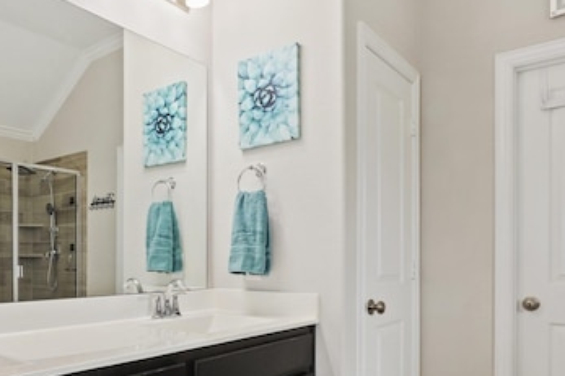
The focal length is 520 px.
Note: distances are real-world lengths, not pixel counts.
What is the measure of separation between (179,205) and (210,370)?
92 centimetres

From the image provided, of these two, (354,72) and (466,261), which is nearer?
(354,72)

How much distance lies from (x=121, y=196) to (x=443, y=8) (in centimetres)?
193

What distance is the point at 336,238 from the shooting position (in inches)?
82.4

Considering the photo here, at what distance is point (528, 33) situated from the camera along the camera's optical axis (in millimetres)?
2742

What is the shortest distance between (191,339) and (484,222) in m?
1.74

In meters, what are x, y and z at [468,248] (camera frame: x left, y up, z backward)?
(-0.88, -0.31, -2.74)

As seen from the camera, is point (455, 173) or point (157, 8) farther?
point (455, 173)

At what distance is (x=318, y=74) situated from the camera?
87.9 inches

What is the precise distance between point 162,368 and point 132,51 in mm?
1347

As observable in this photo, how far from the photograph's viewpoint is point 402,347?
101 inches

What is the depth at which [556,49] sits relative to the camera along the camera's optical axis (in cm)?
266

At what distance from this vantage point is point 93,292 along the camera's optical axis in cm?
184

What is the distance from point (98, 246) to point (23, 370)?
2.99 feet

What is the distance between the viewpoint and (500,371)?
101 inches

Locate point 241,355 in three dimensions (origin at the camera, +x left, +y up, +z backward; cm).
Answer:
(13, -55, -165)

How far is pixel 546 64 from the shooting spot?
8.91 ft

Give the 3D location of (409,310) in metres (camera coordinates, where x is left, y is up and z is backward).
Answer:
(-0.61, -0.61, -2.68)

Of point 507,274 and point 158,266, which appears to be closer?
point 158,266

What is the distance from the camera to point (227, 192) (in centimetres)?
240

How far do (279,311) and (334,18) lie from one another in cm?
119
